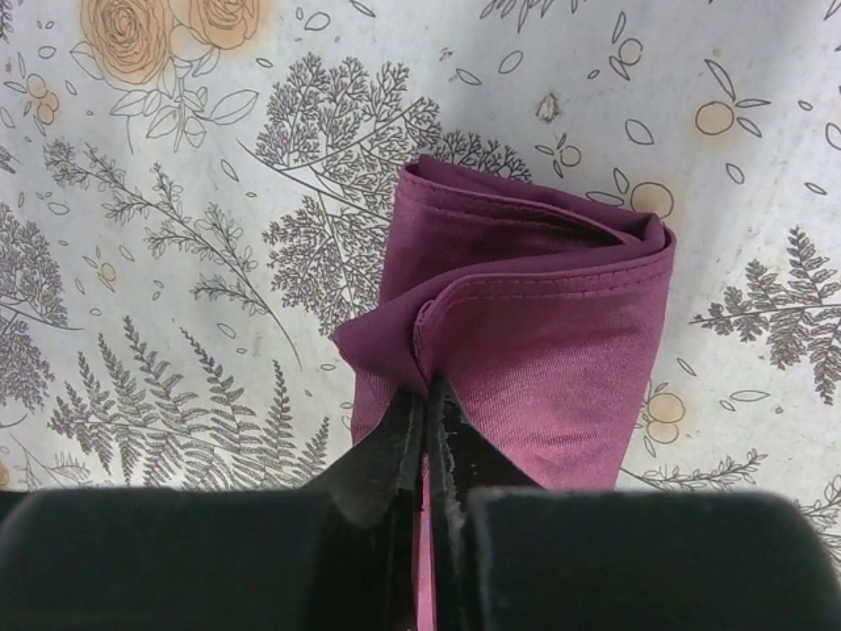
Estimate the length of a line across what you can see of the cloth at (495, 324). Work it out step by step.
Real size: about 8.2 cm
Opposite edges: (378, 295), (652, 365)
Apparent size = sqrt((652 - 378)^2 + (365 - 295)^2) = 283 px
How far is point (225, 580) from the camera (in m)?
0.031
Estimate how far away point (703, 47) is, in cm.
13.5
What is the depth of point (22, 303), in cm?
25.0
